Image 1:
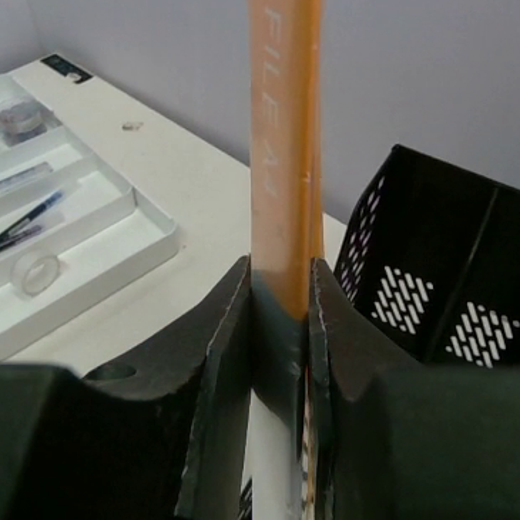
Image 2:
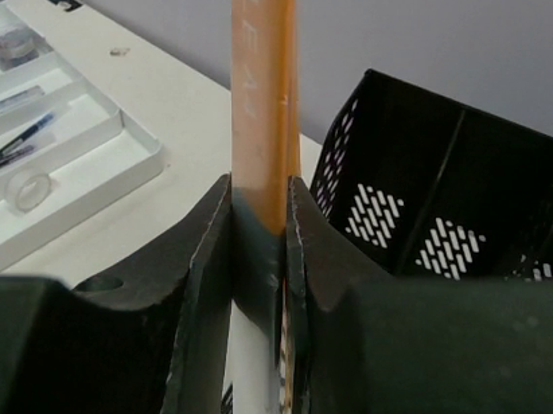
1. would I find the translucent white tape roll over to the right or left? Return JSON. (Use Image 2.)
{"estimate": "left"}
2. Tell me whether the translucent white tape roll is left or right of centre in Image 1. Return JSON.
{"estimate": "left"}
